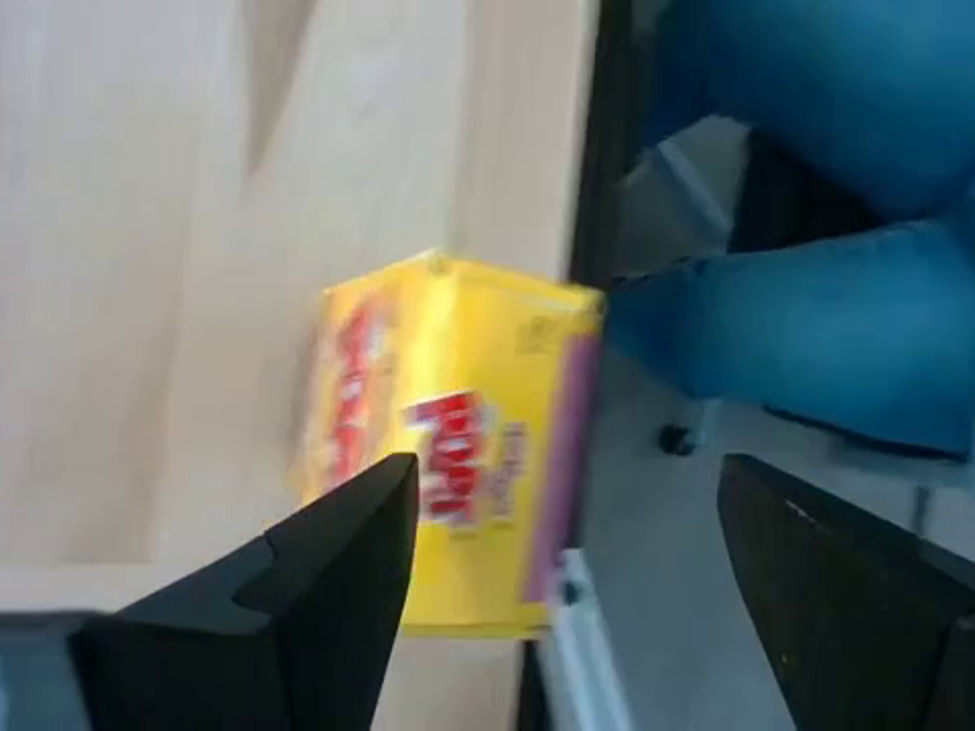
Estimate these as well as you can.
### What distance is the yellow cereal box at 456,445 from the robot's fingertips?
(A) 1.5 inches
(B) 1.1 inches
(B)

